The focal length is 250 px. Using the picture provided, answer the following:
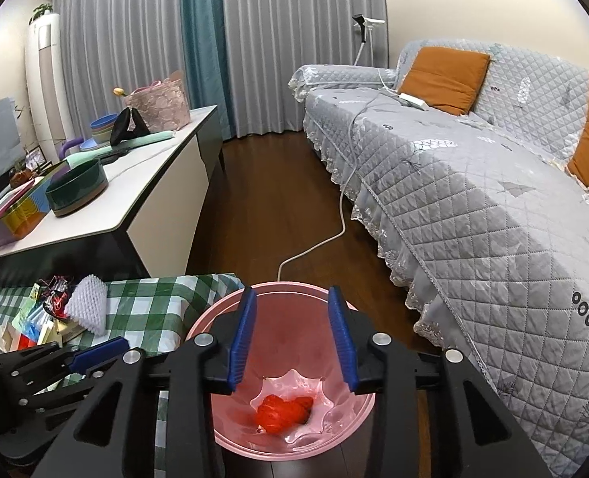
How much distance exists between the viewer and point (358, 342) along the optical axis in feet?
0.272

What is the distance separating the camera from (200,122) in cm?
78.5

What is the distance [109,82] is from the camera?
135.5 centimetres

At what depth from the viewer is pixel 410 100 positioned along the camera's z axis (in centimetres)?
87.1

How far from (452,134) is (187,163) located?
743mm

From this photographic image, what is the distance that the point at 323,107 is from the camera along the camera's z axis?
1.033 meters

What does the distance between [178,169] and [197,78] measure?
5.253 feet

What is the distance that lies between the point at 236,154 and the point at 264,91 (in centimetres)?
65.3

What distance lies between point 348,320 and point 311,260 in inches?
27.99

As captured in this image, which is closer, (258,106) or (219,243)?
(219,243)

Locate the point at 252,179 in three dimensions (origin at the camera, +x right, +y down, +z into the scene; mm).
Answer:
(-230, -327, 1324)

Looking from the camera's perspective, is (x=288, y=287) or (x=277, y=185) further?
(x=277, y=185)

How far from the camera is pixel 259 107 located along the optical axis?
1878 mm

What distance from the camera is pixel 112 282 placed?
1.038ft

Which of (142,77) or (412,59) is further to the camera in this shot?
(142,77)

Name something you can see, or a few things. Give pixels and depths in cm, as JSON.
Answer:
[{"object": "bag", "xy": [284, 410], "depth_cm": 33.6}]

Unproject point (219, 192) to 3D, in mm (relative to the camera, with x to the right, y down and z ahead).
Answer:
(-389, -241, 1230)

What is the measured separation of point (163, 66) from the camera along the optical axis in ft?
4.729
